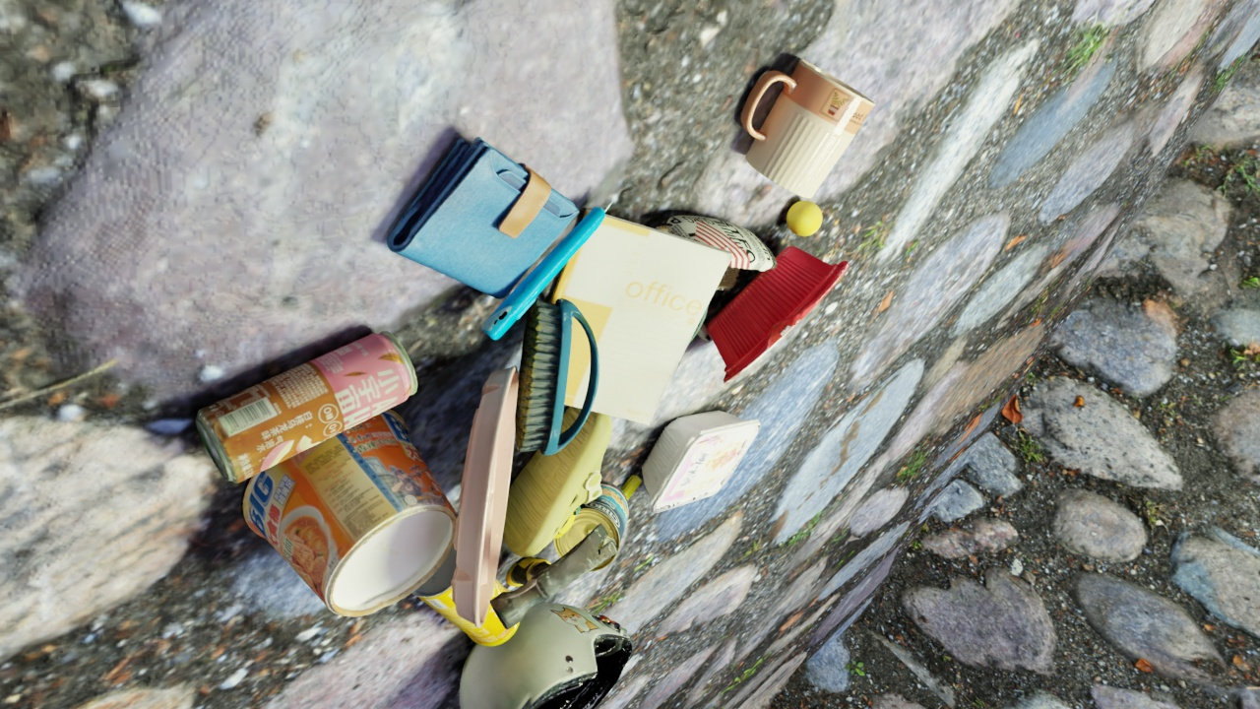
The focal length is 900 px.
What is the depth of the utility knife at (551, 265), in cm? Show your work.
Edge pixels: (600, 207), (488, 336)
True size parallel to the image plane ≈ 14.3 cm
Size in pixels = √((600 − 488)² + (336 − 207)²) = 171 px
Distance from the camera = focal length × true size / size in pixels = 900 × 14.3 / 171 = 75.3 cm
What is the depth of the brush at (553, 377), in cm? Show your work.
Edge pixels: (564, 300), (553, 454)
True size parallel to the image plane ≈ 14.0 cm
Size in pixels = √((564 − 553)² + (454 − 300)²) = 154 px
Distance from the camera = focal length × true size / size in pixels = 900 × 14.0 / 154 = 81.8 cm
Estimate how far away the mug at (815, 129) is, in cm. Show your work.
Edge pixels: (829, 74), (763, 175)
True size parallel to the image plane ≈ 11.5 cm
Size in pixels = √((829 − 763)² + (175 − 74)²) = 121 px
Distance from the camera = focal length × true size / size in pixels = 900 × 11.5 / 121 = 85.5 cm
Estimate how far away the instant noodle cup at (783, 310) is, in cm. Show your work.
Edge pixels: (724, 380), (847, 262)
True size parallel to the image plane ≈ 19.2 cm
Size in pixels = √((847 − 724)² + (380 − 262)²) = 170 px
Distance from the camera = focal length × true size / size in pixels = 900 × 19.2 / 170 = 101.6 cm
